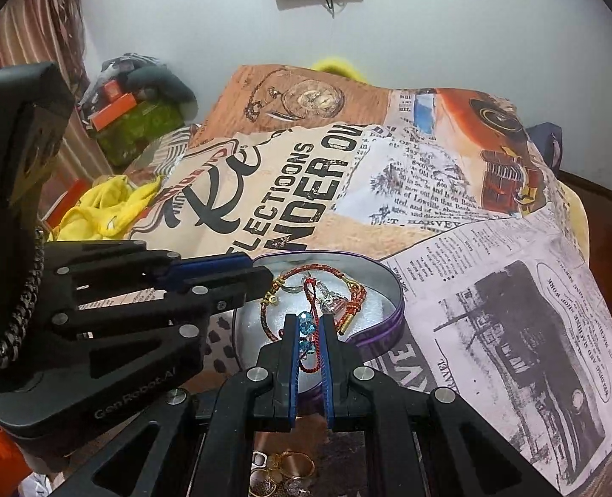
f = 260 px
In this picture, how far from the camera is the round tin at [393, 292] (millimeters)? No need to be exact. Tell me briefly.

Looks like 140 mm.

Which is the closer of the two, pixel [208, 271] or the yellow cloth at [100, 211]? Tell me briefly.

Looks like pixel [208, 271].

How far away from the viewer does pixel [162, 253] sit (millimeters)? No need to be exact. Tell me briefly.

129 mm or so.

I need to know which of pixel [167, 169] and pixel [230, 278] is farther from the camera. Tell me briefly.

Pixel [167, 169].

